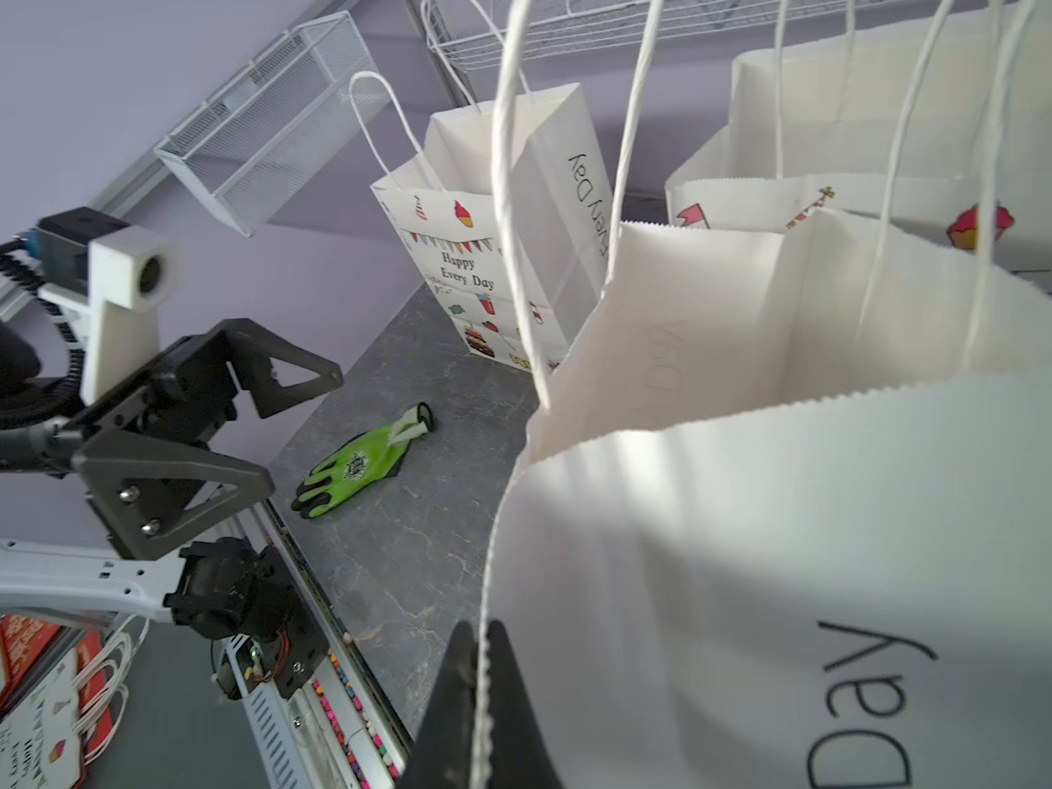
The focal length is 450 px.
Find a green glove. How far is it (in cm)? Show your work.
Pixel: (369, 459)
Edge pixels: (294, 499), (433, 424)
Apparent span = √((433 - 294)² + (499 - 424)²) = 158 px
Real span ≈ 23.3 cm
Depth = focal length × real span / apparent span = 450 × 23.3 / 158 = 66.4 cm
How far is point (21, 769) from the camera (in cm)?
63.5
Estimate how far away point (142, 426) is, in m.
0.247
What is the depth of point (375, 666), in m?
0.494
